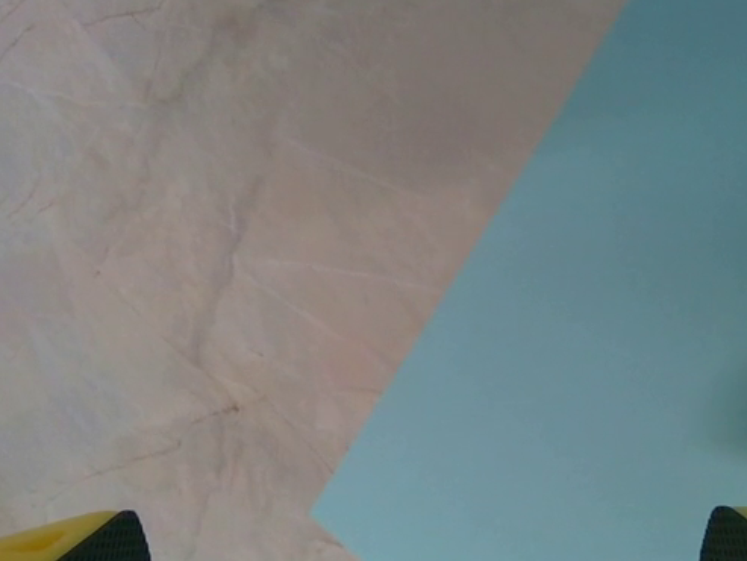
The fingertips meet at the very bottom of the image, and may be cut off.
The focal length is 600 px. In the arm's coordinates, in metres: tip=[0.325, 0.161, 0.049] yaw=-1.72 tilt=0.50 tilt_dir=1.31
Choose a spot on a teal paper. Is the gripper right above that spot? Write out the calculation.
Teal paper: pixel (665, 341)
Where the gripper would land: (510, 417)
Gap right in the picture ≈ 0.027 m
Gap up in the picture ≈ 0.023 m
Picture right, in the arm's axes = (cos(yaw), sin(yaw)) = (cos(-1.72), sin(-1.72)) = (-0.149, -0.989)
Picture up, in the arm's axes = (-sin(yaw), cos(yaw)) = (0.989, -0.149)
Move = gap right * picture right + gap up * picture up = 0.027 * (-0.149, -0.989) + 0.023 * (0.989, -0.149) = (0.019, -0.030) m
New position = tip + move = (0.325, 0.161) + (0.019, -0.030) = (0.344, 0.131) m
Length of the move = sqrt(0.019^2 + (-0.030)^2) = 0.036 m
Lined up (within 0.02 m)? 0.036 >= 0.02, so no
